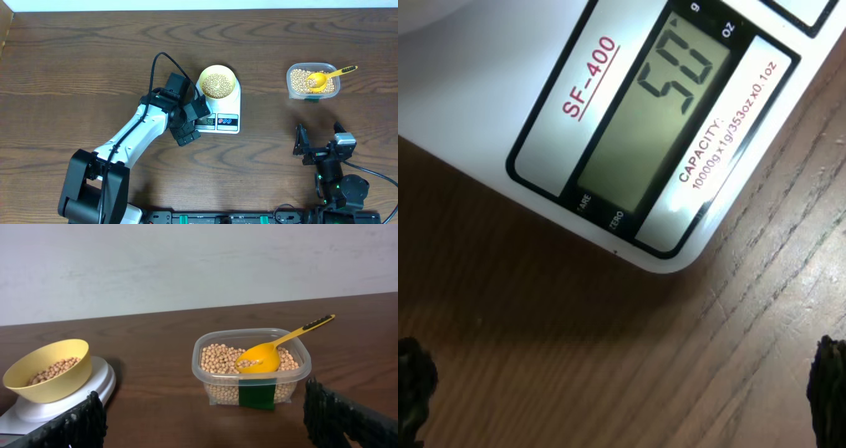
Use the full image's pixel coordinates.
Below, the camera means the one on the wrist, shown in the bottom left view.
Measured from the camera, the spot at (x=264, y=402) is 11.1 inches away.
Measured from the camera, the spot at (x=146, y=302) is 25.0 inches away.
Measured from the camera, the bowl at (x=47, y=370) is 13.5 inches away.
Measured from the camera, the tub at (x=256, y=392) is 10.4 inches away.
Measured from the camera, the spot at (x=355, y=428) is 2.6 inches away.
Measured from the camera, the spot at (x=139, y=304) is 25.3 inches away.
